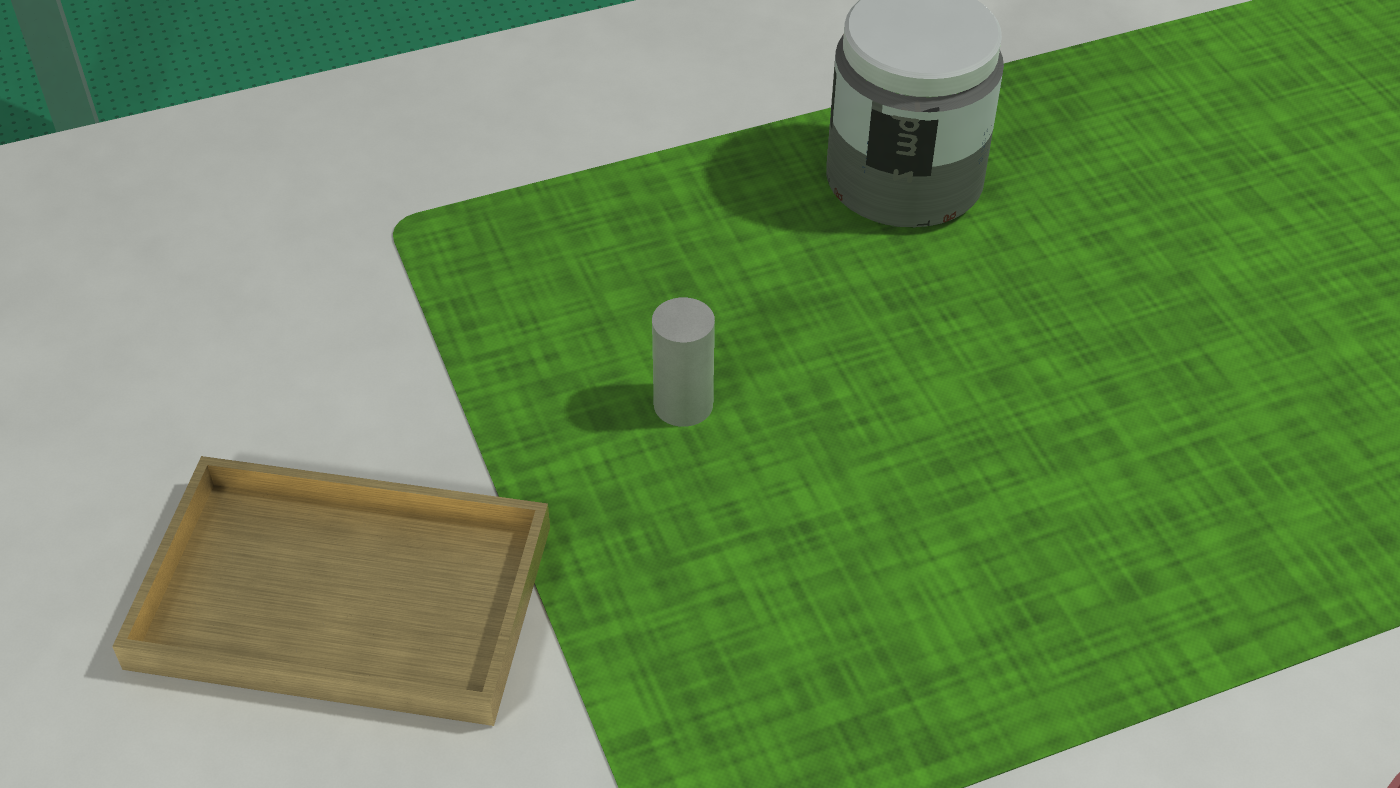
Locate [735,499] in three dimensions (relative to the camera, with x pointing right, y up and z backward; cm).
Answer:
(1.7, -4.9, -81.0)

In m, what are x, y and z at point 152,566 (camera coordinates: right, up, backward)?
(-0.239, -0.075, -0.761)

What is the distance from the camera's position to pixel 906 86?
86.3 centimetres

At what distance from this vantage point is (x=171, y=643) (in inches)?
29.59

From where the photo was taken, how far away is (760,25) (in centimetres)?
105.7

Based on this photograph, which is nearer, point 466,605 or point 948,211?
point 466,605

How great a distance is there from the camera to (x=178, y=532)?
776mm

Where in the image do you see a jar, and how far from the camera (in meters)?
[913, 109], 0.869 meters

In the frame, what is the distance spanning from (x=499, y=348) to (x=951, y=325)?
9.04 inches

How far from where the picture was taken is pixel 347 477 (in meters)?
0.795

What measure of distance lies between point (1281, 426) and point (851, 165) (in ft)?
0.833

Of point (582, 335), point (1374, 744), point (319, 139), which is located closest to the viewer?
point (1374, 744)

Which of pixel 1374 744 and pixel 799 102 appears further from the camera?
pixel 799 102

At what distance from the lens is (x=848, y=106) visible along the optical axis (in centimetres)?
89.2

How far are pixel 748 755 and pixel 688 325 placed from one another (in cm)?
20.1

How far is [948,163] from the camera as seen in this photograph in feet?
2.944

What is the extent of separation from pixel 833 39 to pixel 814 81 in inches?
1.68

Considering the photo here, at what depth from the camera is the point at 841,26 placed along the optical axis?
1.057 m
